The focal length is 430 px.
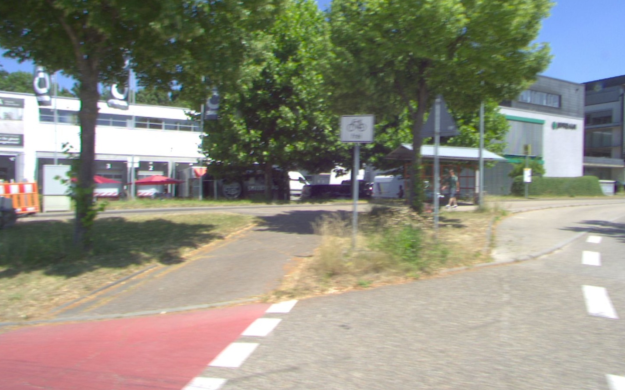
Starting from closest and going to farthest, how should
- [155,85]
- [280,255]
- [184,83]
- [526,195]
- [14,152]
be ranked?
[280,255]
[184,83]
[155,85]
[526,195]
[14,152]

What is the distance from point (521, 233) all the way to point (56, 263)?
10.4m

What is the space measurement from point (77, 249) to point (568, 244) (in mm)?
9833

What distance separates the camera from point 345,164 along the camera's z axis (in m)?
21.5

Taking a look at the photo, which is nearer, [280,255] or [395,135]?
[280,255]

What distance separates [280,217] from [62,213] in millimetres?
7134

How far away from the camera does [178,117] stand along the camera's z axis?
146 ft

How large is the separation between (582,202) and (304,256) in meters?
25.6

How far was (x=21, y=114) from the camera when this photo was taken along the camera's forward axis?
38616 mm

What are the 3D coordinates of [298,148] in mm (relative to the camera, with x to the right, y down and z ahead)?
(-599, -1907, 18228)

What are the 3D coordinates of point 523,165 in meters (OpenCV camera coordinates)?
(15.52, -2.10, 30.70)

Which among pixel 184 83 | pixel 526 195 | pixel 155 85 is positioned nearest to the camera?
pixel 184 83

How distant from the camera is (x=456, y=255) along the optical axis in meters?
7.22

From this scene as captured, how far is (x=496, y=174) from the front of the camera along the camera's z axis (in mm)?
33310

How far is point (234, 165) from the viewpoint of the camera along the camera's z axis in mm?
21377

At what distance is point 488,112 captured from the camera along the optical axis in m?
23.6

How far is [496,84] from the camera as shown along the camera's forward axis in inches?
432

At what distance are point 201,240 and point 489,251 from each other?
5961 millimetres

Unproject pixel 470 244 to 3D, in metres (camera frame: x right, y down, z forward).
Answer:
(3.19, 0.96, 8.54)

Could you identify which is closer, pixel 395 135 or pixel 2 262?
pixel 2 262

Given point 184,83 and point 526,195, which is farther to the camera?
point 526,195

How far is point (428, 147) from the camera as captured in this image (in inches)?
784

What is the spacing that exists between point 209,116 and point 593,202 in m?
24.1
